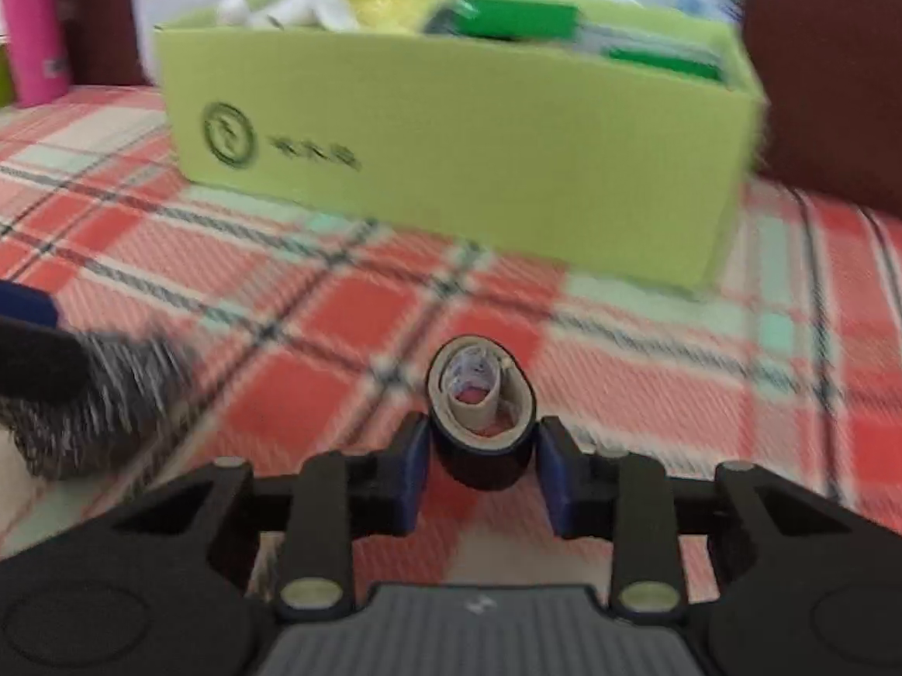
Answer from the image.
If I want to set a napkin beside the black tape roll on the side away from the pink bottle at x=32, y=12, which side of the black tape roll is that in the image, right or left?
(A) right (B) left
A

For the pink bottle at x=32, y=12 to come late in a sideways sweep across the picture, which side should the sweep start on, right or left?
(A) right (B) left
A

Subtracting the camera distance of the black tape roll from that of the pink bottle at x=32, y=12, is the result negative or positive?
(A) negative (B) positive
B

